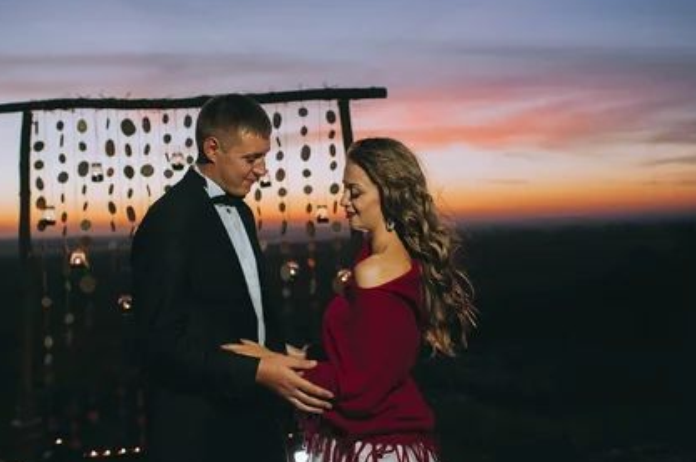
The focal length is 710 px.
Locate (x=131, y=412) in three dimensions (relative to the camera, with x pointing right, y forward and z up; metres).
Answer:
(-3.61, 11.58, -3.02)

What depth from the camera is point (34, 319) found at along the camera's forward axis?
6512 mm

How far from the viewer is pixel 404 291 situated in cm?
265

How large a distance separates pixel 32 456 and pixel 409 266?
5.39 meters

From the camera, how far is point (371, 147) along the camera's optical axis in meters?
2.83

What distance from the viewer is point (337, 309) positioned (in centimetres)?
270

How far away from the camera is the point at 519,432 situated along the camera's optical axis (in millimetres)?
11085

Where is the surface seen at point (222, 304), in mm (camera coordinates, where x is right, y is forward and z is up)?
(-509, 2842, -297)

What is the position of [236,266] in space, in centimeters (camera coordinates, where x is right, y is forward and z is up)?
(-46, 289, -14)

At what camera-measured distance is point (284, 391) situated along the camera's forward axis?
2664 millimetres

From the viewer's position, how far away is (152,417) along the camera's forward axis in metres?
2.86

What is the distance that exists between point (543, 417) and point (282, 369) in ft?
39.8

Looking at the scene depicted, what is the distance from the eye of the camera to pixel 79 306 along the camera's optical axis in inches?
1706

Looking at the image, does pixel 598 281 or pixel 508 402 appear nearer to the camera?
pixel 508 402

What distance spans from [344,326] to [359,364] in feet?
0.50

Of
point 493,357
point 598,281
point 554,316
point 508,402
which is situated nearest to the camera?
point 508,402

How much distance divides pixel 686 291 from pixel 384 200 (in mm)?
33735

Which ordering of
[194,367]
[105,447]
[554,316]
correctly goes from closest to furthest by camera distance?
[194,367], [105,447], [554,316]

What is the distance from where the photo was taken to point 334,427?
276 cm

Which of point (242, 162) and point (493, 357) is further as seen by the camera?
point (493, 357)

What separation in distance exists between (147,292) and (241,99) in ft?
2.93

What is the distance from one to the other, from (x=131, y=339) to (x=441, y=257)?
133cm

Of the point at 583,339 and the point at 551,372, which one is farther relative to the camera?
the point at 583,339
